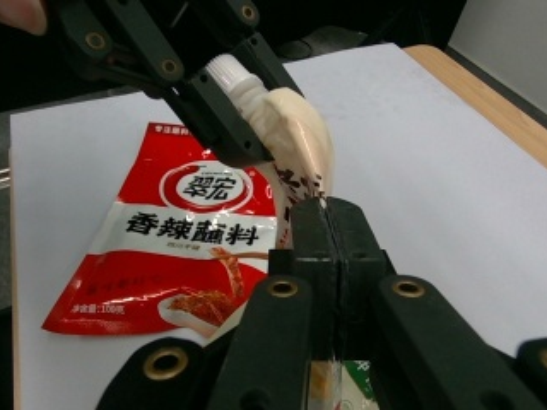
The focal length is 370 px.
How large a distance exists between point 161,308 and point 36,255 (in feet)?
0.411

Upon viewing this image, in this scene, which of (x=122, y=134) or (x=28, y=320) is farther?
(x=122, y=134)

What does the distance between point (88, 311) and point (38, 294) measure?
5.4cm

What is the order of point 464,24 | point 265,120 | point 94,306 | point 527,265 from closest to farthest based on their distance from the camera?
point 265,120, point 94,306, point 527,265, point 464,24

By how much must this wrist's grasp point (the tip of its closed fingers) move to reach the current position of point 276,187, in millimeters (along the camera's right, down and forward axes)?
(-13, -13, 24)

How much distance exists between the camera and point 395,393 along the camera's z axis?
2.51 inches

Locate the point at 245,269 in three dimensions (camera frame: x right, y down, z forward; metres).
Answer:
(-0.021, 0.048, 0.279)

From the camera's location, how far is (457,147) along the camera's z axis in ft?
1.291

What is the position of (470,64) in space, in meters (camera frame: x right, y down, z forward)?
(0.815, -0.583, 1.488)

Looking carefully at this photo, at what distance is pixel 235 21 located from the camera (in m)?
0.146

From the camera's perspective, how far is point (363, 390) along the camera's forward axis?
230 mm

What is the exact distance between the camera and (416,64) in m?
0.498

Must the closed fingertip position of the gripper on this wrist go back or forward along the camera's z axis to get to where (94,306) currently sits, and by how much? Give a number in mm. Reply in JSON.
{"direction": "forward", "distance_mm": 148}

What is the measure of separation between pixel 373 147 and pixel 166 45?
0.301 meters

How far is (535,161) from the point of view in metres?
0.384

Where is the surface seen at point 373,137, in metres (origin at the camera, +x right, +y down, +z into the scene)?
(0.110, -0.074, 0.402)

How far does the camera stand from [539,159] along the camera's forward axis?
1.348 feet

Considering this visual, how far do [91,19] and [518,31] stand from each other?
1594 millimetres

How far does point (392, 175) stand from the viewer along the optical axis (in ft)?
1.204

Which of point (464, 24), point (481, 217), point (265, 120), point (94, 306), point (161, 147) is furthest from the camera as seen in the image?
point (464, 24)

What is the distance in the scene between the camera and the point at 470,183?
36.2 centimetres

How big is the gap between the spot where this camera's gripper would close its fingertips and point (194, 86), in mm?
65

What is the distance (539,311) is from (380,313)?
11.33 inches

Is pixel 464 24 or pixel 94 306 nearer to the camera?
pixel 94 306

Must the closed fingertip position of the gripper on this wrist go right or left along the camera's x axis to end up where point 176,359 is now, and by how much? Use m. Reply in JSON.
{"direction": "left", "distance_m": 0.029}

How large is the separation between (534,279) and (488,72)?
4.723 feet

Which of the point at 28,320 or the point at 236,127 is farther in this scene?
the point at 28,320
